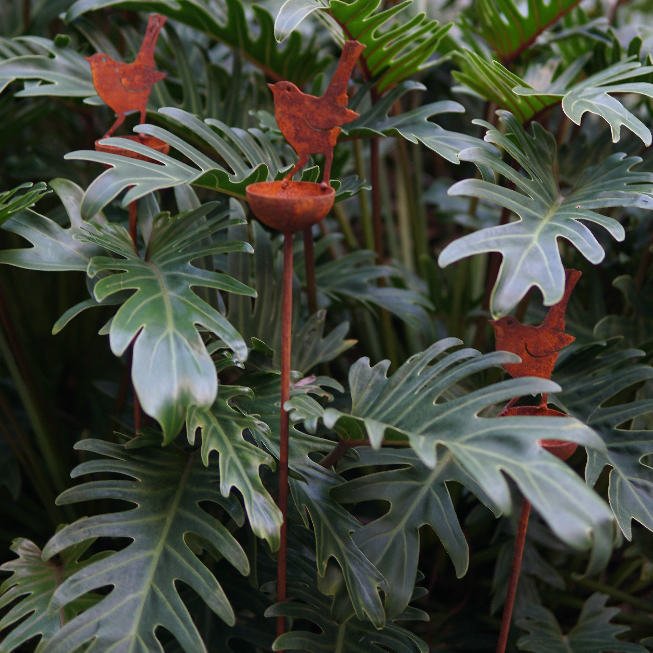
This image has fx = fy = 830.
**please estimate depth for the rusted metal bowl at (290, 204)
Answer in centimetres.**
As far as I can tell, the rusted metal bowl at (290, 204) is 75.8 cm from the camera.

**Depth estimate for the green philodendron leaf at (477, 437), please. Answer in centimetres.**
The distance between the camera and the green philodendron leaf at (477, 437) comes out to 74.8 cm.

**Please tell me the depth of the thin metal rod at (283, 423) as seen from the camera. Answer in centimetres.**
Seen from the camera, the thin metal rod at (283, 423) lies at a depth of 83.8 cm.

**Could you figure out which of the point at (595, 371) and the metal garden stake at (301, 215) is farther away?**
Comparing how far the point at (595, 371) and the metal garden stake at (301, 215) are from the camera, the farther is the point at (595, 371).

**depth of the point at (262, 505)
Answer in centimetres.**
The camera is separated from the point at (262, 505) by 80.1 cm.

